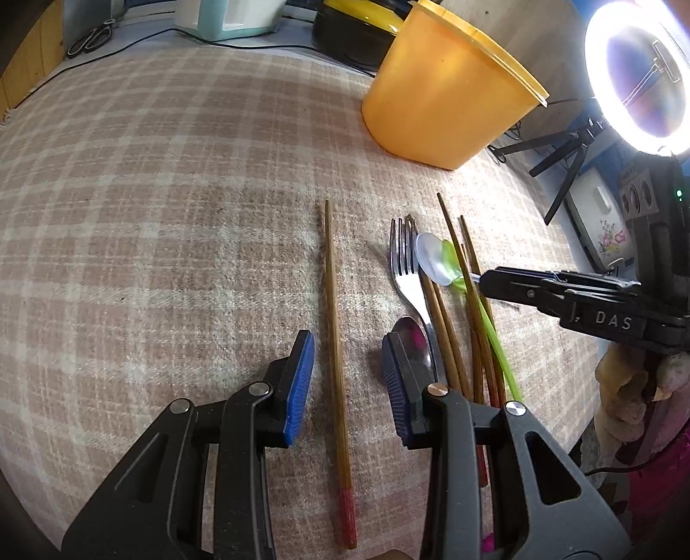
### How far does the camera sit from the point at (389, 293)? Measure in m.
0.169 metres

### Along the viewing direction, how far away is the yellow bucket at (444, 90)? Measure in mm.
155 millimetres

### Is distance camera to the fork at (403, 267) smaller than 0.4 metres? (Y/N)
Y

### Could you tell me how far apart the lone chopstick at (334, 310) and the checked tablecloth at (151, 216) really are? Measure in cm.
12.3 centimetres

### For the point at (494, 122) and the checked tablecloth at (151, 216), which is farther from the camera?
the point at (494, 122)

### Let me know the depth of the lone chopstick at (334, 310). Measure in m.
0.146 metres

